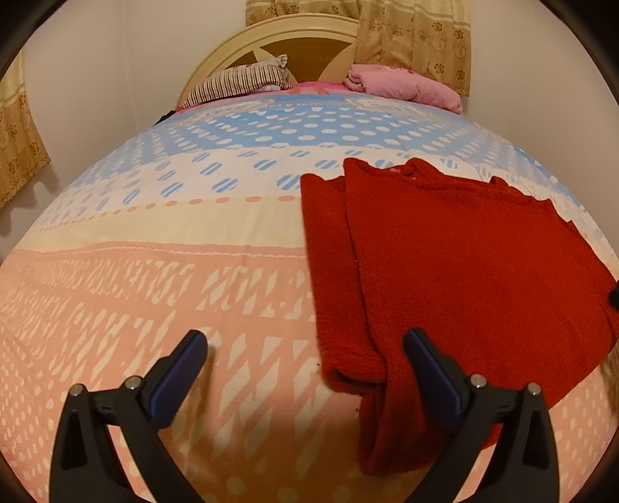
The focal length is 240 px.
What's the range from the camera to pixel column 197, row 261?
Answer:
167 mm or so.
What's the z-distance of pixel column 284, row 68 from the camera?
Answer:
Its depth is about 1096 mm.
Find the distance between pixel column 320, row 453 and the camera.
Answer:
Depth: 82 mm.
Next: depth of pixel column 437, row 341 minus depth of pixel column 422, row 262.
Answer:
Approximately -35 mm.
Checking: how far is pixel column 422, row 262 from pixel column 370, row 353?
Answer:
It's about 69 mm.
